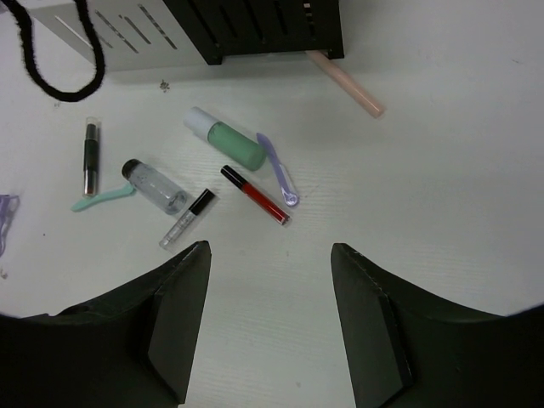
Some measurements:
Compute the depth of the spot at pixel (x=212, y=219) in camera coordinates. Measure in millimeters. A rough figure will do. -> Close to 405mm.
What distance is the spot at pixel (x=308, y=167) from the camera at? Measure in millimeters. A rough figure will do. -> 387mm.
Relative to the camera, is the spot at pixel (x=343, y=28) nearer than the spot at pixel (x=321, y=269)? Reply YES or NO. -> NO
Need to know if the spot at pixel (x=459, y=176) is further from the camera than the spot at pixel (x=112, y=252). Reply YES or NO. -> NO
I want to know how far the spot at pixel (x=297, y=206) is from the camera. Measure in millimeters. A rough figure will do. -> Estimated at 379mm.
